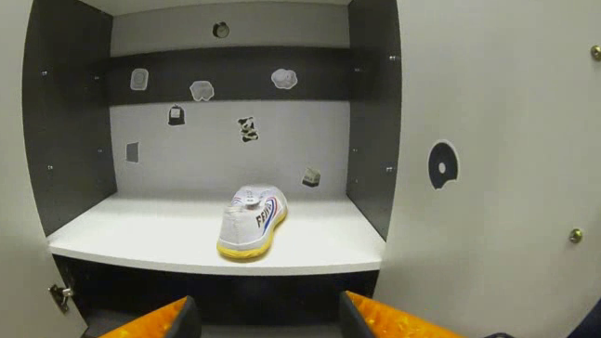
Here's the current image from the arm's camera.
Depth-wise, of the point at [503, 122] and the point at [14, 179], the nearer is the point at [503, 122].
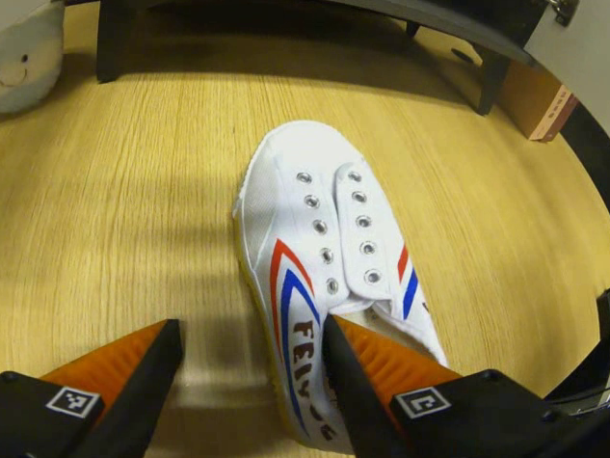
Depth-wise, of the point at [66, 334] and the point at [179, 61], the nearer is the point at [66, 334].
